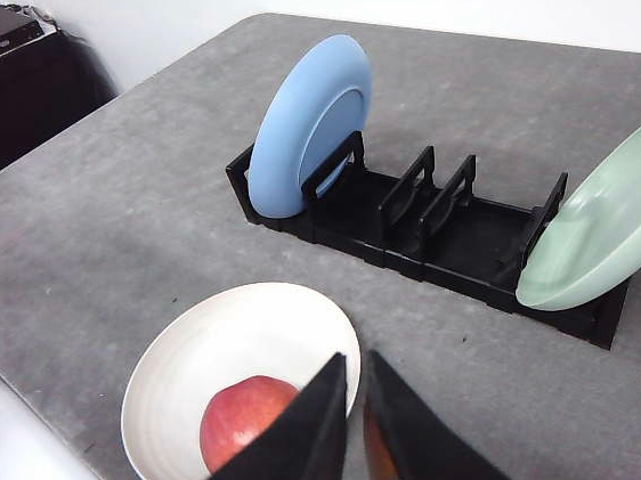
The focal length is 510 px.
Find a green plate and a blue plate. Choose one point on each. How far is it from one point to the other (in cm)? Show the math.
Green plate: pixel (632, 204), depth ≈ 42.1 cm
Blue plate: pixel (319, 104), depth ≈ 46.6 cm
Difference in the image plane ≈ 27.4 cm
Depth difference = 46.6 - 42.1 = 4.5 cm
Total distance = √(difference in the image plane² + depth difference²) = √(27.4² + 4.5²) = 27.8 cm
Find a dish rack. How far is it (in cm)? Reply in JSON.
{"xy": [452, 238], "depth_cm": 52.5}
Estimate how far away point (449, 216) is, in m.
0.531
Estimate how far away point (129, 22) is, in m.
1.412
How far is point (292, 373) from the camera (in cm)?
45.1
